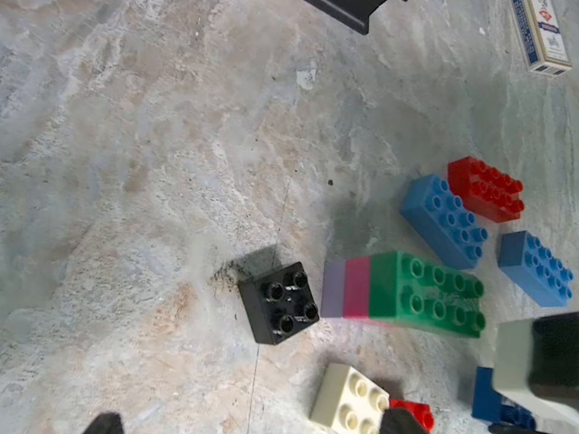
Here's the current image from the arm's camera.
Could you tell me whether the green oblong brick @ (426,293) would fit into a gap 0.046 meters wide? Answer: yes
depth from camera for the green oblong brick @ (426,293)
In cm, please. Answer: 20.7
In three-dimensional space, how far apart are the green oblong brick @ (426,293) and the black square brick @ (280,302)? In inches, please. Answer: 2.9
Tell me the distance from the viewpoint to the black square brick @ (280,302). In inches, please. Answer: 8.1
